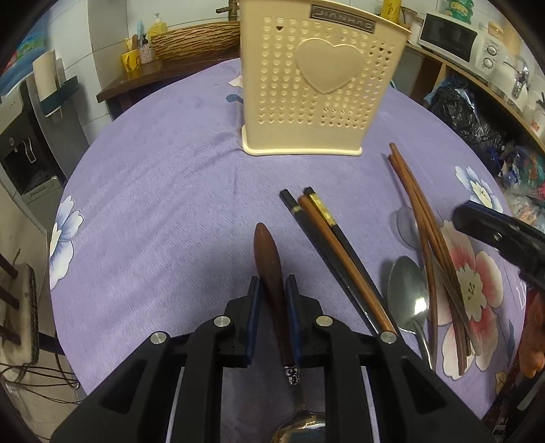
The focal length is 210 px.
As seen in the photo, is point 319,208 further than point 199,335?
Yes

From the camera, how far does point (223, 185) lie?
0.556 ft

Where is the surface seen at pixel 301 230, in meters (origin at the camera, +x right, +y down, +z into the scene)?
(0.021, 0.001, 0.151)

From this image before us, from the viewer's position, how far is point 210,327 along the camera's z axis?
74 millimetres

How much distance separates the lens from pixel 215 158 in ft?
0.616

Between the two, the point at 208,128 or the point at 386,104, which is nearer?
the point at 208,128

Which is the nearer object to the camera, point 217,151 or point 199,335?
point 199,335

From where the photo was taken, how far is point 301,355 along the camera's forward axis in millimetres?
63

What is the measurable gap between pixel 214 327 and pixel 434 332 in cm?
15.3

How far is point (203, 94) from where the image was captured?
278 mm

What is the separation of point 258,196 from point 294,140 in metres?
0.071

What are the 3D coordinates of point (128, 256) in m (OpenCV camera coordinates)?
(-0.107, 0.020, 0.128)

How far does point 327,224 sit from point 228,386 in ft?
0.420

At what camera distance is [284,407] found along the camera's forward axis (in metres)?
0.087

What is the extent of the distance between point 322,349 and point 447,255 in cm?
16.5

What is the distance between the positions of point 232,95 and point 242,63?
0.174 m

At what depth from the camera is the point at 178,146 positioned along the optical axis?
19.7cm

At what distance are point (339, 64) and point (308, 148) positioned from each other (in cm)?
9.2

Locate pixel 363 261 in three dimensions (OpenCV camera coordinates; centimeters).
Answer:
(6.6, 2.4, 14.1)

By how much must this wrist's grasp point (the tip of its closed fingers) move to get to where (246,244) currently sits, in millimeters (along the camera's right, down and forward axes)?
(-18, -24, 11)

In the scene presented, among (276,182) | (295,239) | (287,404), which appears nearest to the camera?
(287,404)

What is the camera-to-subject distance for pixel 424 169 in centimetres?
21.3

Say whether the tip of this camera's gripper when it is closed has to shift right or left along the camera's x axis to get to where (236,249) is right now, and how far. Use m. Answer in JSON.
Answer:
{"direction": "left", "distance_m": 0.024}

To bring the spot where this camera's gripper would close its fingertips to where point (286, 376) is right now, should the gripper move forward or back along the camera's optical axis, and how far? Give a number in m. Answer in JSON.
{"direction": "back", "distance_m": 0.033}

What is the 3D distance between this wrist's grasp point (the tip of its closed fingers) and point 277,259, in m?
0.016

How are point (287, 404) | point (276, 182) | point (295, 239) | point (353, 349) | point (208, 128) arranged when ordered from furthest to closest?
point (208, 128) → point (276, 182) → point (295, 239) → point (287, 404) → point (353, 349)

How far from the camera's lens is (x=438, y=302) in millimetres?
122
